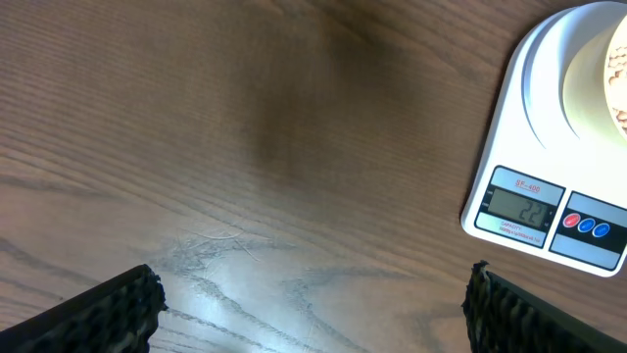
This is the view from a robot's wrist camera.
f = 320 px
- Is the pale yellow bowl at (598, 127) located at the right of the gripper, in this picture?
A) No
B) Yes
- B
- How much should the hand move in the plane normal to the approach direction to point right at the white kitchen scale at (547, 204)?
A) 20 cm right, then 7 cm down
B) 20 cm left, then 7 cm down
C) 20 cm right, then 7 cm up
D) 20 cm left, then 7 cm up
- A
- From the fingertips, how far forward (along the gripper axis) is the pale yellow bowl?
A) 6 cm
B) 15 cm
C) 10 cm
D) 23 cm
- B
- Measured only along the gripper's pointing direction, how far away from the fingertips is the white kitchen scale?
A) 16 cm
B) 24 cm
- A
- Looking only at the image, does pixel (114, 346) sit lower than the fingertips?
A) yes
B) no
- A
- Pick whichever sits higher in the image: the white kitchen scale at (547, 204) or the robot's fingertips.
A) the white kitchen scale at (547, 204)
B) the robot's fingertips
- A
